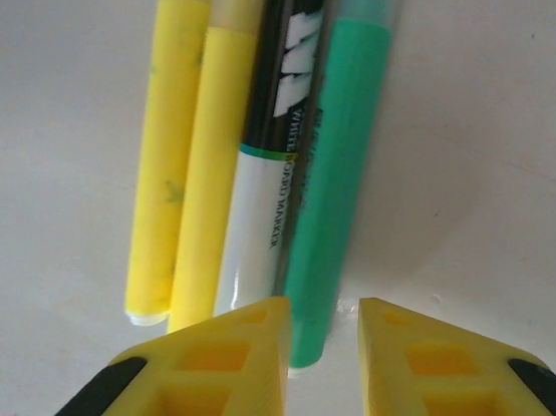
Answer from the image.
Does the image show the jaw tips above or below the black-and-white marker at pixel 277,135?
below
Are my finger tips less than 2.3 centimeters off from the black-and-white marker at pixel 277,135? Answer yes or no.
no
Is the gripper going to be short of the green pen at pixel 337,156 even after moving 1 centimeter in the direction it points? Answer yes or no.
yes
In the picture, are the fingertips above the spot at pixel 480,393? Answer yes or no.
yes
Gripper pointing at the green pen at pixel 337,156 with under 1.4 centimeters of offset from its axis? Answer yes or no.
no
